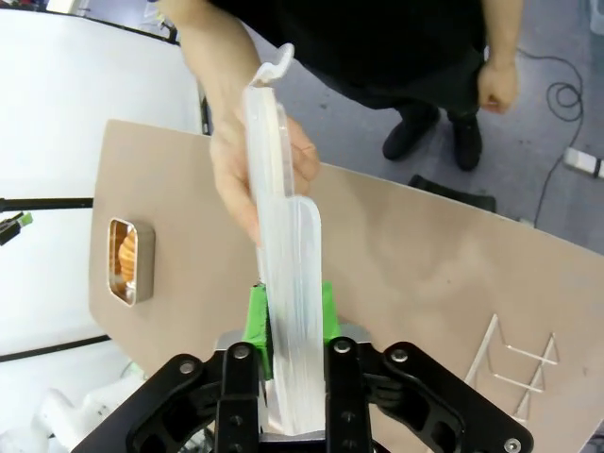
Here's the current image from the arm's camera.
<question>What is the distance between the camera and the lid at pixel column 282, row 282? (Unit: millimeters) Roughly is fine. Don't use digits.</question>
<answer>One hundred twenty-two millimetres.</answer>
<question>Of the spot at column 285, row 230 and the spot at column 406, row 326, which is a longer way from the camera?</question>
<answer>The spot at column 406, row 326.</answer>
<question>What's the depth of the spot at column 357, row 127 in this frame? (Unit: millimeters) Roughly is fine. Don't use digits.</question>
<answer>One thousand three hundred ninety-one millimetres.</answer>
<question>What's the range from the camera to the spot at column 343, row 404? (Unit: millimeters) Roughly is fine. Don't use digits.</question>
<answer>Eighty-three millimetres.</answer>
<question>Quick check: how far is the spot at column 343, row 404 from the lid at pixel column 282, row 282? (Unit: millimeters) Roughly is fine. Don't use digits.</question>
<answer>Fifty-one millimetres.</answer>
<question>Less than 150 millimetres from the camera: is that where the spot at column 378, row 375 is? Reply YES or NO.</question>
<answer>YES.</answer>
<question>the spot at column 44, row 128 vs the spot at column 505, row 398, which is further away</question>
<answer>The spot at column 44, row 128.</answer>
